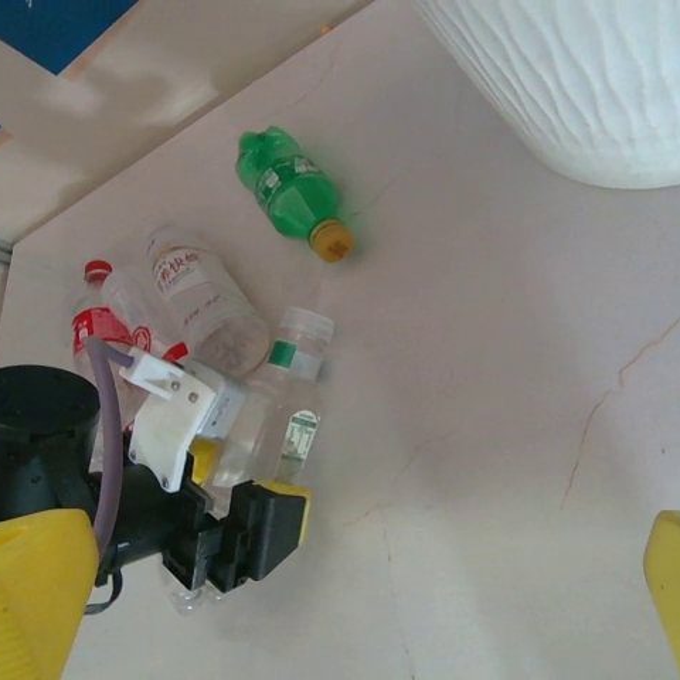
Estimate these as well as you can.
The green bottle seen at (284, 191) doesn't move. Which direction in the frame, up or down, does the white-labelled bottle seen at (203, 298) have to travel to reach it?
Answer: Up
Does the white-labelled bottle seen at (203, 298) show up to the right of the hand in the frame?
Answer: No
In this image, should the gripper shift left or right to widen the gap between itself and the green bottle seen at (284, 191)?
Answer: Right
